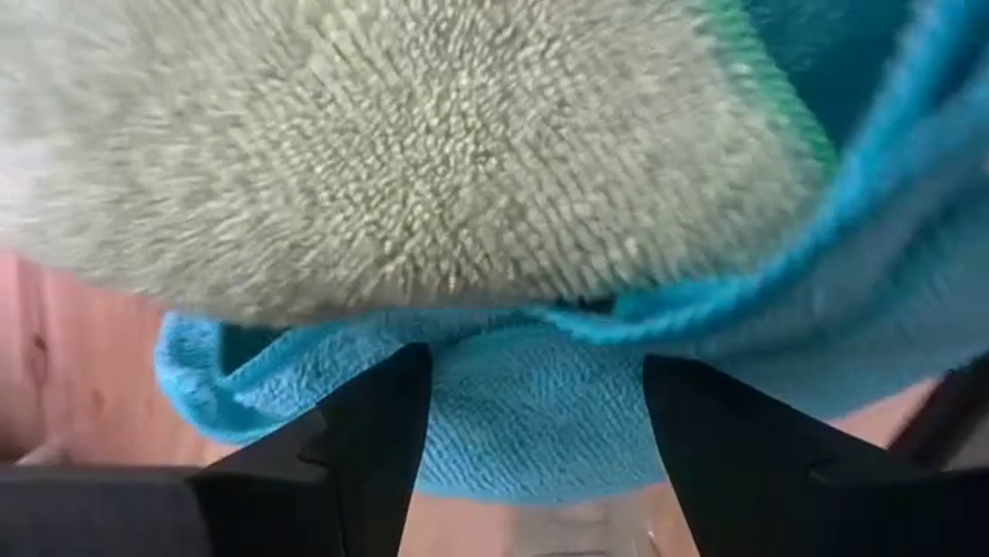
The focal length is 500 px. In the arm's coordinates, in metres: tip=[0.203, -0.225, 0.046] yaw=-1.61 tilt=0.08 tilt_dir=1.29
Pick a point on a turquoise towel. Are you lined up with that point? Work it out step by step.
Turquoise towel: at (533, 409)
Where the gripper would land: (543, 369)
Offset right in the image ≈ -0.003 m
Offset up in the image ≈ -0.011 m
Image right, in the arm's axes = (cos(yaw), sin(yaw)) = (cos(-1.61), sin(-1.61)) = (-0.039, -0.999)
Image up, in the arm's axes = (-sin(yaw), cos(yaw)) = (0.999, -0.039)
Move = offset right · image right + offset up · image up = -0.003 · (-0.039, -0.999) + (-0.011) · (0.999, -0.039) = (-0.011, 0.003) m
Target = tip + move = (0.203, -0.225) + (-0.011, 0.003) = (0.192, -0.222) m
Length of the move = √((-0.011)² + 0.003²) = 0.011 m
Lined up (within 0.02 m)? 0.011 < 0.02, so yes
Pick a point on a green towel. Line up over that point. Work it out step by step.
Green towel: at (388, 141)
Where the gripper would land: (543, 369)
Offset right in the image ≈ -0.027 m
Offset up in the image ≈ 0.049 m
Image right, in the arm's axes = (cos(yaw), sin(yaw)) = (cos(-1.61), sin(-1.61)) = (-0.039, -0.999)
Image up, in the arm's axes = (-sin(yaw), cos(yaw)) = (0.999, -0.039)
Move = offset right · image right + offset up · image up = -0.027 · (-0.039, -0.999) + 0.049 · (0.999, -0.039) = (0.050, 0.025) m
Target = tip + move = (0.203, -0.225) + (0.050, 0.025) = (0.253, -0.200) m
Length of the move = √(0.050² + 0.025²) = 0.056 m
Lined up to begin with (within 0.02 m)? 0.056 ≥ 0.02, so no
